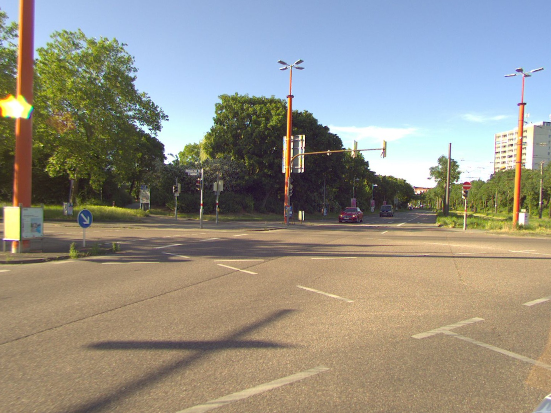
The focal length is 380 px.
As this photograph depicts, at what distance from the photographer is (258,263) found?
9.70 metres

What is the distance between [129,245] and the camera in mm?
12883

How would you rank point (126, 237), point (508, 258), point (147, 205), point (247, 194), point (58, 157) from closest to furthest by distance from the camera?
point (508, 258) → point (126, 237) → point (58, 157) → point (147, 205) → point (247, 194)

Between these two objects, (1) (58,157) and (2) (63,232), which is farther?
(1) (58,157)

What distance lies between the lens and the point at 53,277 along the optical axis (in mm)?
7212

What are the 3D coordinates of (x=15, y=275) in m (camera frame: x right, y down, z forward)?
(-5.21, 1.33, 7.33)

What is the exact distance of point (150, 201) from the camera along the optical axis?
133ft

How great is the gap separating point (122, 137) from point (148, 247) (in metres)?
27.4

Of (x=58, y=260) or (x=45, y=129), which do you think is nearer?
(x=58, y=260)

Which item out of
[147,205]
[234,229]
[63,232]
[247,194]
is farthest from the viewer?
[247,194]

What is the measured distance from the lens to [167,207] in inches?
1563

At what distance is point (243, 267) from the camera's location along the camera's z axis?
9134 mm

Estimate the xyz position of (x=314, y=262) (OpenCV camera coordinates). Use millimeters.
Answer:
(1017, 1414, 10010)

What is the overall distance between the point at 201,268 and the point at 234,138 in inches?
1352

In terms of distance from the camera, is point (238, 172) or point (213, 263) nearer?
point (213, 263)

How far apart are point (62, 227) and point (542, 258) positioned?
2092cm

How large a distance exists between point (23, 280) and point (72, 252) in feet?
11.2

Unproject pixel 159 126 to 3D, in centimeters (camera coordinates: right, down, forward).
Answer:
(-1221, -807, 3938)

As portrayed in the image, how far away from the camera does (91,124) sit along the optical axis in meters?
39.6

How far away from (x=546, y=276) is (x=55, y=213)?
2932 centimetres

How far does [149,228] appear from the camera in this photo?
2055cm

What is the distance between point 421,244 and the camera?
51.2ft

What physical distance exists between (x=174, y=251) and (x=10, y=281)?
17.5 ft
